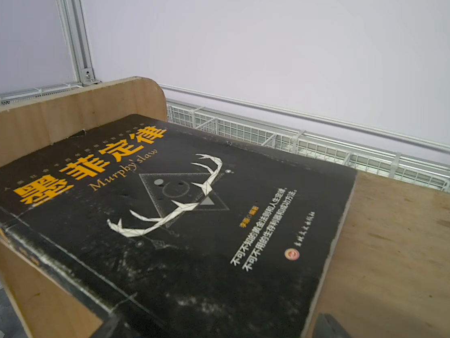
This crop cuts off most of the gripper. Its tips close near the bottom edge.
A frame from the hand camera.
From where the fingers are now, what move reaches the white antler drawing located at <183, 207>? Give all three directions.
Answer:
1.7 cm left; 0.5 cm up; 6.6 cm forward
